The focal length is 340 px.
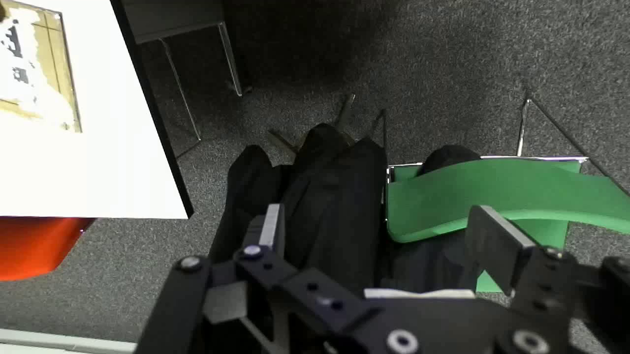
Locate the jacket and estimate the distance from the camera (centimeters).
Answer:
(335, 212), 57.2 centimeters

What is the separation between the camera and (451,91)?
1183 millimetres

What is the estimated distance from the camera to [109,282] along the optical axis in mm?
2143

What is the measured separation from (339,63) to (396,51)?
19.9 centimetres

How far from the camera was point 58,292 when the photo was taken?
2315 mm

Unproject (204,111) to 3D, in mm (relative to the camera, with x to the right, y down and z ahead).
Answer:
(-438, -272, 1402)

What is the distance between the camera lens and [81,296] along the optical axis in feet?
7.488

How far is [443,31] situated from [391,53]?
0.175 metres

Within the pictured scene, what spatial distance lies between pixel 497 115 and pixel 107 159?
1.203m

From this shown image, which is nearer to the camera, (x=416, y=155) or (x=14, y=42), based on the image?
(x=14, y=42)

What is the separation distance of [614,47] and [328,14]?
0.888 m

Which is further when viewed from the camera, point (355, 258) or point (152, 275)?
point (152, 275)

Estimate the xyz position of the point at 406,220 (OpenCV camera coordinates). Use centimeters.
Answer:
(18.3, 8.3, 64.0)

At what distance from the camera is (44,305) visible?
242.6 cm

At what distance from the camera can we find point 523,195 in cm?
58.8

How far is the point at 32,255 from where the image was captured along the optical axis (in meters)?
0.862

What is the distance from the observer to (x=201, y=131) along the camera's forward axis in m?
1.459

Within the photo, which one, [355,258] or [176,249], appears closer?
[355,258]
